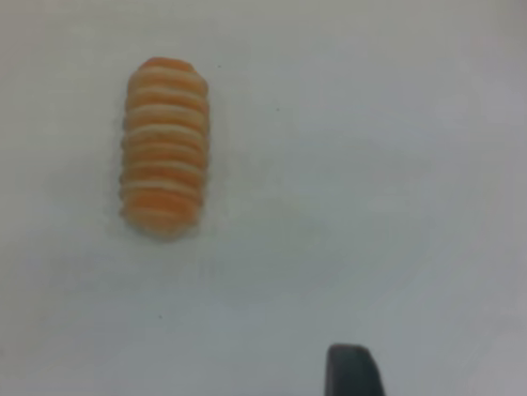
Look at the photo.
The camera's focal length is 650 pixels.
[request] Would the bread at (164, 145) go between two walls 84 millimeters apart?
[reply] Yes.
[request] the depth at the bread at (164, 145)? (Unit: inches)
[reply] 17.8
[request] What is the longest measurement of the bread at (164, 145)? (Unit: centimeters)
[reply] 13.5
